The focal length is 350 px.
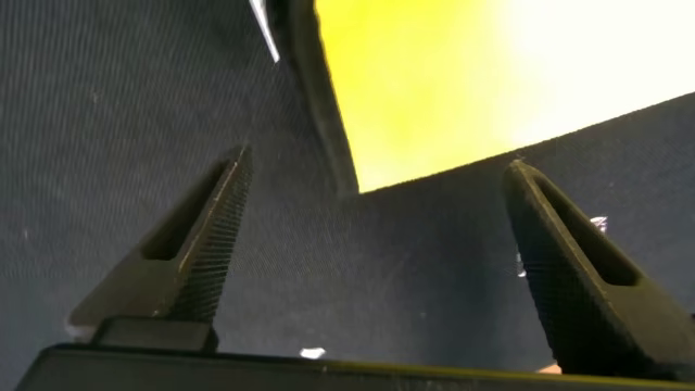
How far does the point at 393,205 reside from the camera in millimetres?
188

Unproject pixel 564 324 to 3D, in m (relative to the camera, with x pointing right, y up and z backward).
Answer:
(0.055, -0.032, -0.086)

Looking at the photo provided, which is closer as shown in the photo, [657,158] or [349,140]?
[349,140]

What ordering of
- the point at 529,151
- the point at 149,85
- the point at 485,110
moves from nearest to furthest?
the point at 149,85 → the point at 485,110 → the point at 529,151

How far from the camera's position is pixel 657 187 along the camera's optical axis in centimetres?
21.4

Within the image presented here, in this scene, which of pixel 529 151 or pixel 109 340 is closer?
pixel 109 340

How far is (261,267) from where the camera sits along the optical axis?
191 mm

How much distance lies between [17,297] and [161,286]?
0.166 metres

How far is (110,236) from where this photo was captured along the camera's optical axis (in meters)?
0.167

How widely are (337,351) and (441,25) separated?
0.200 m

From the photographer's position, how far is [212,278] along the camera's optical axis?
0.297 feet

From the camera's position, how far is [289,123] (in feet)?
0.515

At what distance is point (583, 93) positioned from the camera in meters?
0.165

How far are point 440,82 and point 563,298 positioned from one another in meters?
0.101

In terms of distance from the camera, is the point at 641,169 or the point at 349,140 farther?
the point at 641,169

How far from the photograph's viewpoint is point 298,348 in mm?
225

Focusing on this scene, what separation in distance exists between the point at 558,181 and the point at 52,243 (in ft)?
0.869

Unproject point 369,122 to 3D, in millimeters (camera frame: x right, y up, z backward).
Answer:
(13, 32, -157)

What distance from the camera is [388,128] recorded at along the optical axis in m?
0.159

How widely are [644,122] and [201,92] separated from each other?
0.749ft

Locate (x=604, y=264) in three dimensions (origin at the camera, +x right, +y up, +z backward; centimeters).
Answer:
(6.3, -1.7, -8.2)

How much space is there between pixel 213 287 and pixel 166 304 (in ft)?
0.079

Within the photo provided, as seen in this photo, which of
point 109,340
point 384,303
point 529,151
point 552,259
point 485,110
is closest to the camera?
point 109,340
